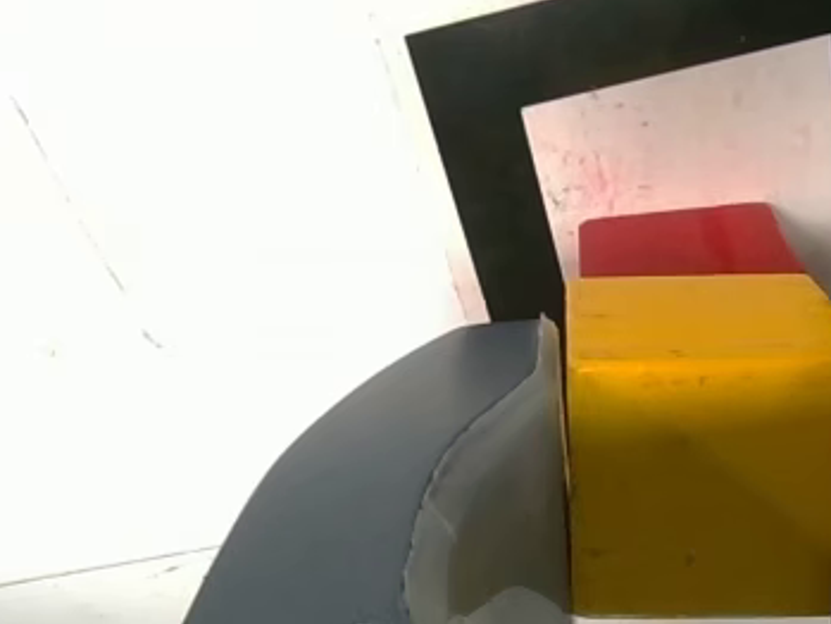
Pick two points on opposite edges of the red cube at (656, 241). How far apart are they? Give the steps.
Physical size ~ 4.0 cm
Endpoints: (578, 244), (785, 237)
Size in the image = sqrt((785 - 578)**2 + (244 - 237)**2) = 207 px
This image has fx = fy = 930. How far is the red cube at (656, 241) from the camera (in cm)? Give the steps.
Distance = focal length * physical size / size in the image = 930 * 4.0 / 207 = 18.0 cm
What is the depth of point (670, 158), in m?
0.189
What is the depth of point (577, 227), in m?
0.196
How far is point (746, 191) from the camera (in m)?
0.193
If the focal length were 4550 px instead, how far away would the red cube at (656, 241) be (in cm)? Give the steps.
Distance = focal length * physical size / size in the image = 4550 * 4.0 / 207 = 87.9 cm
